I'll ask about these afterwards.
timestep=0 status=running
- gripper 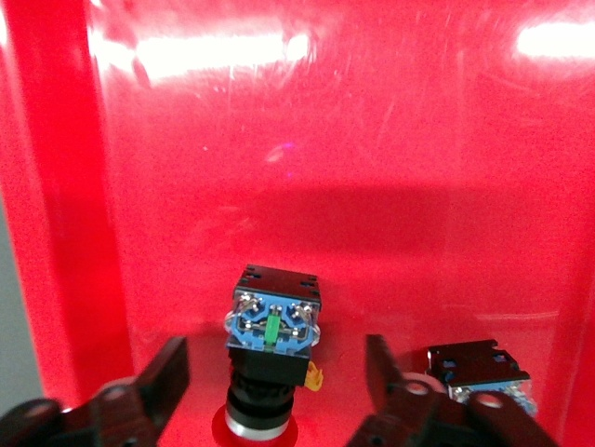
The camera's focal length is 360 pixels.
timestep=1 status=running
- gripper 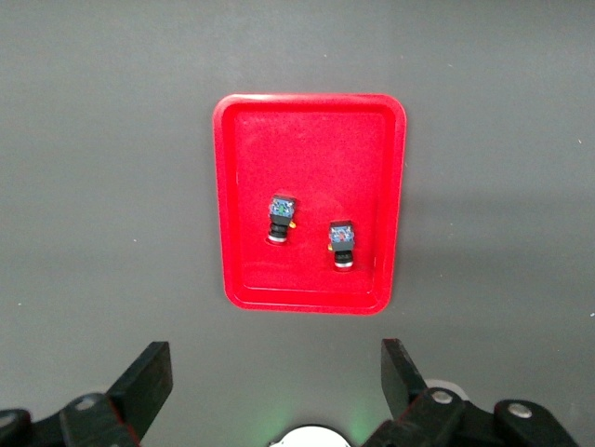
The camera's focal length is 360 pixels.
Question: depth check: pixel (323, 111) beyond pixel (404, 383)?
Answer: yes

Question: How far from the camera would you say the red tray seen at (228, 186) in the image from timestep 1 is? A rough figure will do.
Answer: approximately 535 mm

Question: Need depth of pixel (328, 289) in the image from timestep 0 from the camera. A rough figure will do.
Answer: approximately 166 mm

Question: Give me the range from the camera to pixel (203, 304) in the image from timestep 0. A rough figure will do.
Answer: approximately 167 mm

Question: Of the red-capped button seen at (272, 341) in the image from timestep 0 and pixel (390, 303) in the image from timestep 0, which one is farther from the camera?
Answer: pixel (390, 303) in the image from timestep 0

